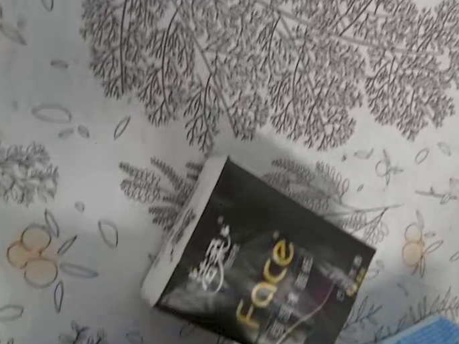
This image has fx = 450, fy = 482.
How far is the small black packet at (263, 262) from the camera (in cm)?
12.8
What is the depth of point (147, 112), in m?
0.15
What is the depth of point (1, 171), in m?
0.13
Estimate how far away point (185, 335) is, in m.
0.15
